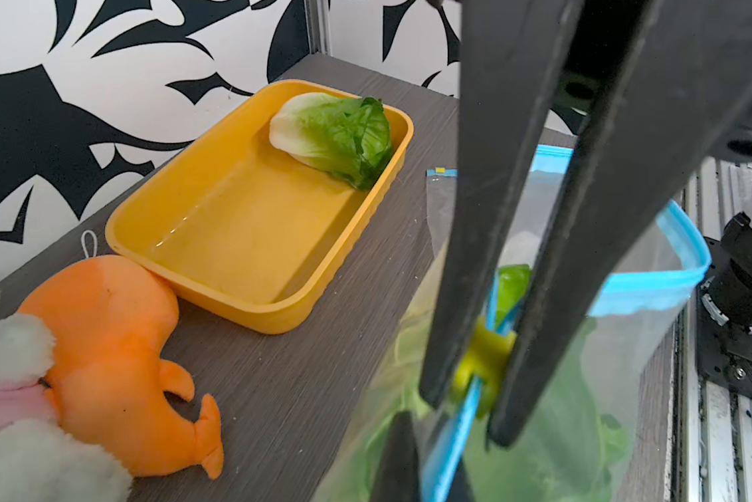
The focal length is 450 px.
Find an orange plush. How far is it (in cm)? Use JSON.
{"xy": [109, 310], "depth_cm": 38.1}
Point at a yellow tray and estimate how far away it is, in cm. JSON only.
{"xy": [238, 224], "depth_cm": 56.8}
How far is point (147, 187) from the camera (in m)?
0.52
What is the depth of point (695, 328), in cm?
50.0
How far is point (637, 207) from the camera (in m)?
0.07
